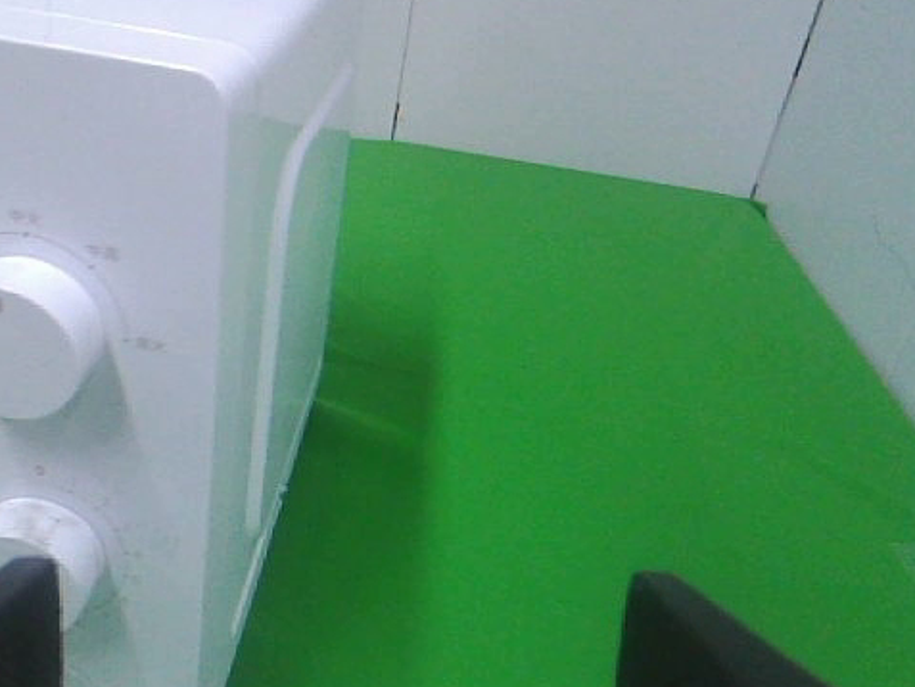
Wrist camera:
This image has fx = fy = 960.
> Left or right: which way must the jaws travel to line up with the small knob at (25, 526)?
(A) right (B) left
(B)
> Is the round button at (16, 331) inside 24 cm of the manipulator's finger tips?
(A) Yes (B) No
(A)
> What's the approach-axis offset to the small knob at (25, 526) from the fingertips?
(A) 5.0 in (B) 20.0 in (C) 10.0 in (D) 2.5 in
(A)
